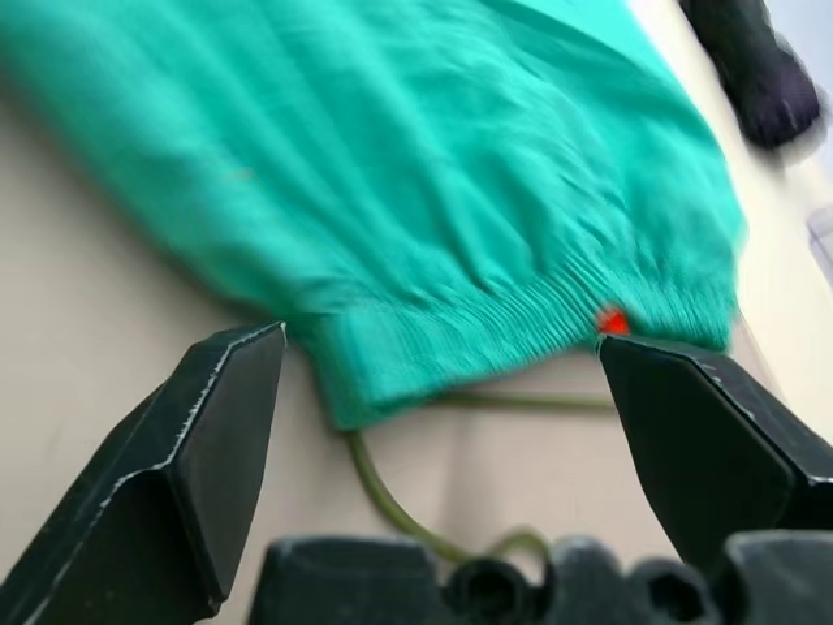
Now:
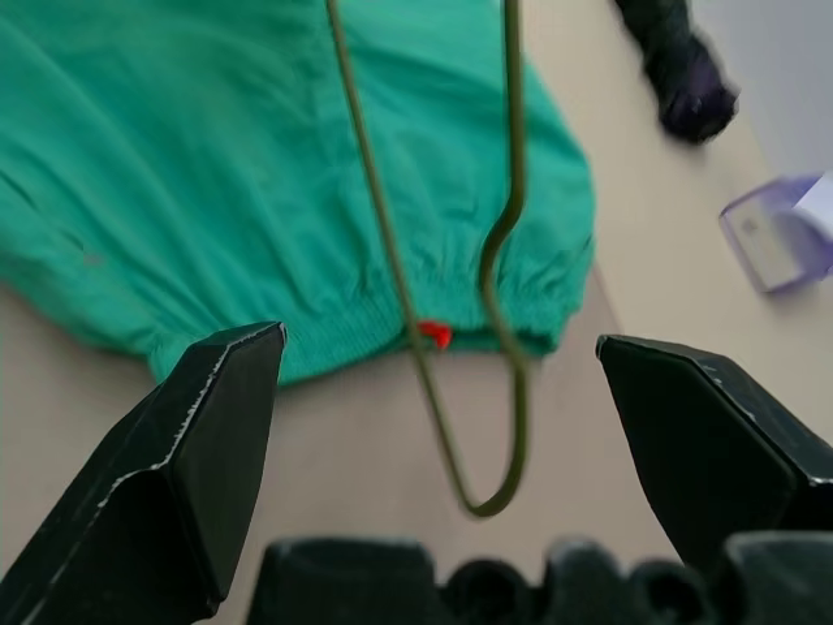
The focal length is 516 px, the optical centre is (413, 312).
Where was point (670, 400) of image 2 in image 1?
on the gripper
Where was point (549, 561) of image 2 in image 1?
on the gripper
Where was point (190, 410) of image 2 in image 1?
on the gripper
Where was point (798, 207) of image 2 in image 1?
out of view
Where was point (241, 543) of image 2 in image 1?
on the gripper
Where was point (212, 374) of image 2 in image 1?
on the gripper
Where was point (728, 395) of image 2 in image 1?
on the gripper
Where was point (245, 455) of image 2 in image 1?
on the gripper
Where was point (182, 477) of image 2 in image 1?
on the gripper
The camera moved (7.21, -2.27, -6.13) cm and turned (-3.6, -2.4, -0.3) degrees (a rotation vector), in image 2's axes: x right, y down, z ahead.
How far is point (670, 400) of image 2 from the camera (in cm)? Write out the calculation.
Same point in image 1: it moves with the camera, so can't triangulate
Depth by eye ≈ 7.8 cm
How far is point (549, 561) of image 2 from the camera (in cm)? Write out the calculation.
Same point in image 1: it moves with the camera, so can't triangulate
Depth by eye ≈ 5.6 cm
